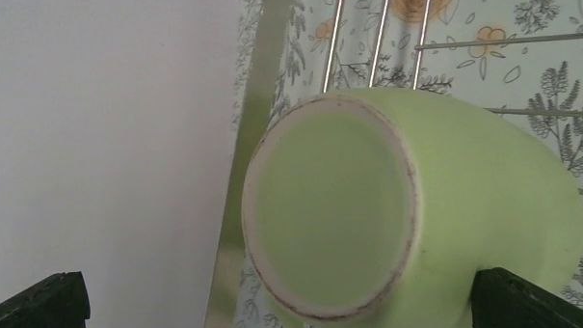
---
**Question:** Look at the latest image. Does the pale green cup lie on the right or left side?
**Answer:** Right

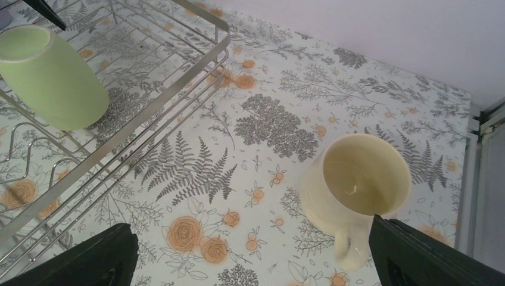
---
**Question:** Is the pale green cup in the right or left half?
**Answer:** Left

